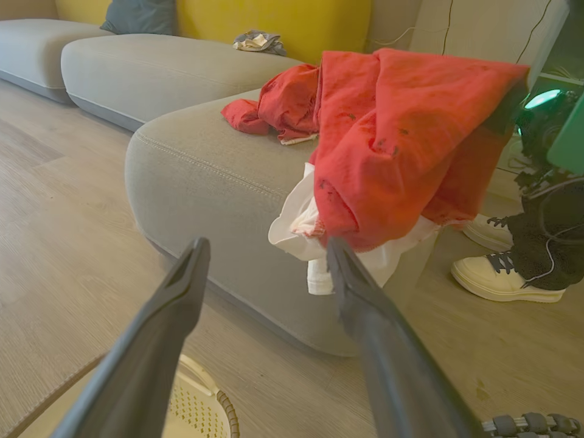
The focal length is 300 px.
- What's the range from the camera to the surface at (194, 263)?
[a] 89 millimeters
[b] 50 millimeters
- [a] 89 millimeters
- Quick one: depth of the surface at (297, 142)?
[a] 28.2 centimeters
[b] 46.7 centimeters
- [b] 46.7 centimeters
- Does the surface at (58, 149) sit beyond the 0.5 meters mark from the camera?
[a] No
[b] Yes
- [b] Yes
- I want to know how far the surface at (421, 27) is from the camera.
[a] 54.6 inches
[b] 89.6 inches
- [a] 54.6 inches
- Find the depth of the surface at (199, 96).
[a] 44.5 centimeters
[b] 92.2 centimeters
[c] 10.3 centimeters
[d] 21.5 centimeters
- [b] 92.2 centimeters
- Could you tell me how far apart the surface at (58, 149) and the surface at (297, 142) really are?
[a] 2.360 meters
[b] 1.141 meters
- [b] 1.141 meters
